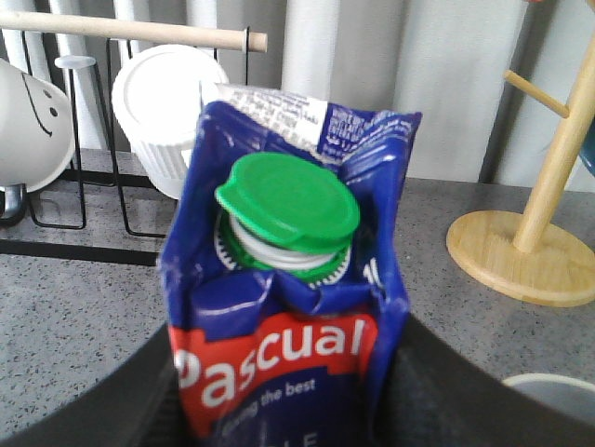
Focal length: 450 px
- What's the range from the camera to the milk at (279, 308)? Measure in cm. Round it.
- The milk at (279, 308) appears at a camera distance of 8 cm.
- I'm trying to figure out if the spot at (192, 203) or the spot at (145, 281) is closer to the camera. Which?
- Between the spot at (145, 281) and the spot at (192, 203), the nearer to the camera turns out to be the spot at (192, 203).
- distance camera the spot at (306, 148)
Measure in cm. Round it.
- The distance from the camera to the spot at (306, 148) is 10 cm.
